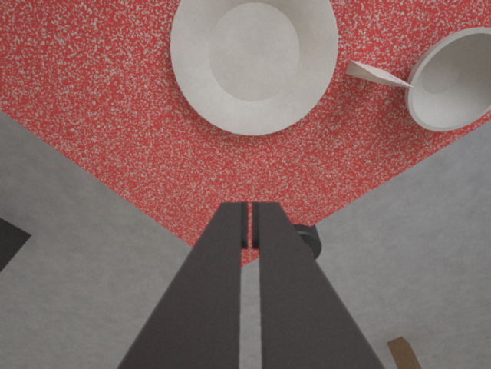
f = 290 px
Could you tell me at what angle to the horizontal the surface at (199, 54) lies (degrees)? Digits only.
24
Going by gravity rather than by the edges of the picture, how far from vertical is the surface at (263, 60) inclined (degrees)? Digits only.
90
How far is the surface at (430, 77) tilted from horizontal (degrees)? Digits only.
0
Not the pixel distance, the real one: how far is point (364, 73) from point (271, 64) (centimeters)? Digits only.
10
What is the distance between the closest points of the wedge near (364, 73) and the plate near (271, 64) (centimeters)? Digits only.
2
